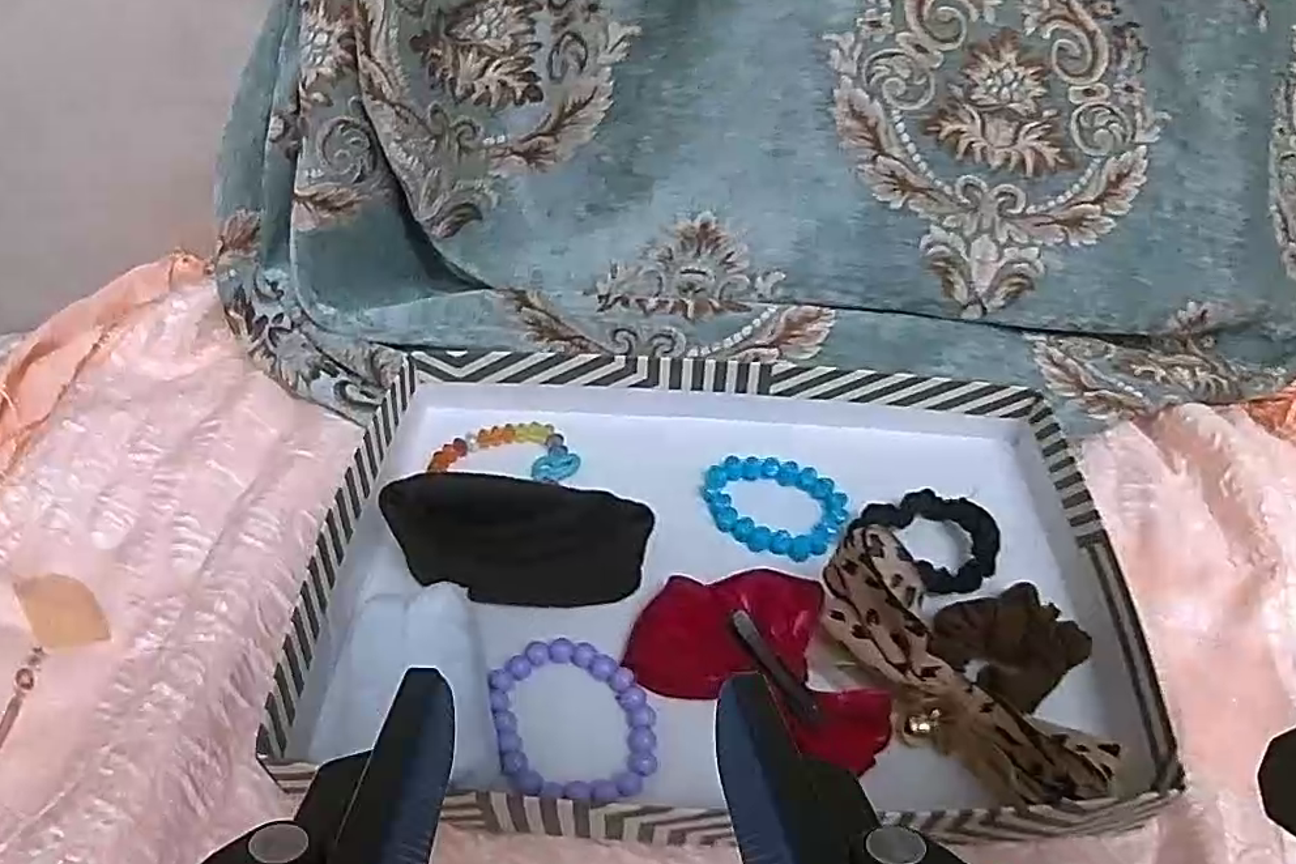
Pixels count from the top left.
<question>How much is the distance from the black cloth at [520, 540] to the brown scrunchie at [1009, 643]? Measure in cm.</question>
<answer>The distance is about 19.7 cm.</answer>
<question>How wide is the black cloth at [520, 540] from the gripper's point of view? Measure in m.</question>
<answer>Roughly 0.051 m.</answer>
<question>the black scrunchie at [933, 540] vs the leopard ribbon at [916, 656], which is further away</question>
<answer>That's the black scrunchie.</answer>
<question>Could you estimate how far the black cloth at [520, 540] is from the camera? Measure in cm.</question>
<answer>About 30.9 cm from the camera.</answer>
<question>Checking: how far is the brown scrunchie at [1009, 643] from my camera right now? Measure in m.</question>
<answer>That's 0.281 m.</answer>
